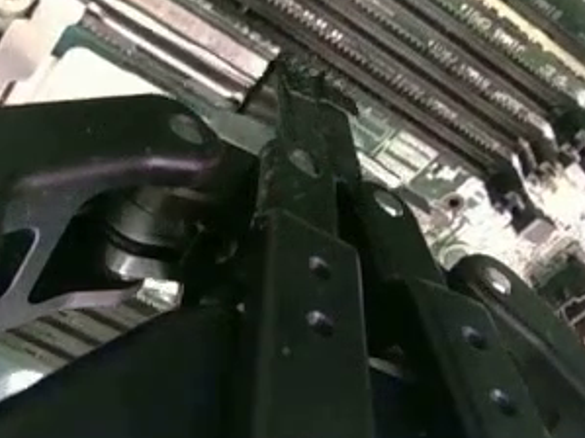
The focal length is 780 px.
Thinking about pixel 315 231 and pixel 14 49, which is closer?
pixel 315 231

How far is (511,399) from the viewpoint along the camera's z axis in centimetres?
8.6

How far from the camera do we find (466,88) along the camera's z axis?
0.557 feet

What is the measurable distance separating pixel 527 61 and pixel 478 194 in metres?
0.038

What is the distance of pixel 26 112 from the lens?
93mm

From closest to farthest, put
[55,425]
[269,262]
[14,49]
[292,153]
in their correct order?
[55,425] < [269,262] < [292,153] < [14,49]

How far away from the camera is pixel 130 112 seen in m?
0.104

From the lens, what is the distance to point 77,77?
163mm

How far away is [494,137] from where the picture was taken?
179 millimetres

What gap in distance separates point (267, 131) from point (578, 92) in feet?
0.256

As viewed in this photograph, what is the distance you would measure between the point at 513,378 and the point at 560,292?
0.125 m

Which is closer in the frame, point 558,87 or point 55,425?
point 55,425

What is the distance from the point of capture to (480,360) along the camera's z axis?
0.294 feet

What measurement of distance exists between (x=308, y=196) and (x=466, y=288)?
0.087ft

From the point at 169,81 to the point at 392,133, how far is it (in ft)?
0.174

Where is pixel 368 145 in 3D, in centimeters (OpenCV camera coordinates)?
(1.8, -1.7, 18.3)

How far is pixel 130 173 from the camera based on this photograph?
98 mm

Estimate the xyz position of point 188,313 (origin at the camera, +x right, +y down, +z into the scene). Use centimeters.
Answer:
(-1.1, 1.0, 8.5)

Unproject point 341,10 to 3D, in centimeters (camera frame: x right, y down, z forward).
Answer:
(1.0, -4.3, 15.8)

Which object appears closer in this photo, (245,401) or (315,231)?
(245,401)

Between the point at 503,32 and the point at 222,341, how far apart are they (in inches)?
4.25

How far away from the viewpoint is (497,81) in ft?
0.552

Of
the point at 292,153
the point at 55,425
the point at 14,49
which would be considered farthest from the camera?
the point at 14,49
